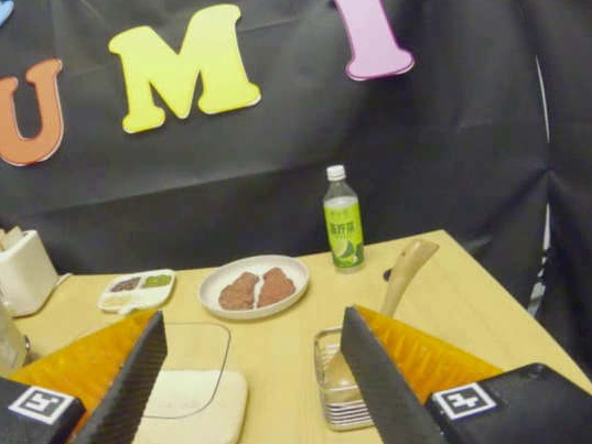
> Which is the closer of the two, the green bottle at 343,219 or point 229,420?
Point 229,420.
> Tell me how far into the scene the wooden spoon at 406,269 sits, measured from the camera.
12.6 inches.
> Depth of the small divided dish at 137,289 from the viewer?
26.8 inches.
